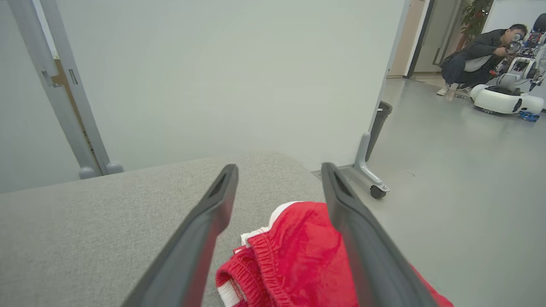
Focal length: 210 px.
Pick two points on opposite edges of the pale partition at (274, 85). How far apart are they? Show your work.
Actual span ≈ 98.2 cm
Edge pixels: (83, 85), (380, 85)
Span in pixels = 380 − 83 = 297 px
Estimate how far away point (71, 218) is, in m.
0.268
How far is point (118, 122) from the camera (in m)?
0.570
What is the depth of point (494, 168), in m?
1.216
